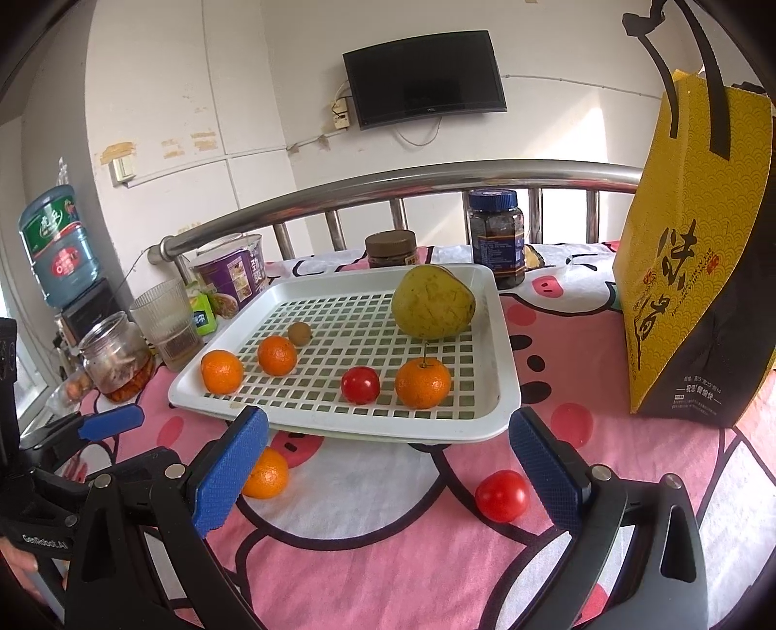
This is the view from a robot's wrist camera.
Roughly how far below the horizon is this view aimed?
31 deg
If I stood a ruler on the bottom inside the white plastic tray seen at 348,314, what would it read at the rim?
29mm
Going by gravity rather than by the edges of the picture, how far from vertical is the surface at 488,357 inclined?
25 deg
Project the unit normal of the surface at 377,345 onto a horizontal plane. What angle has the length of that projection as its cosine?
88 deg
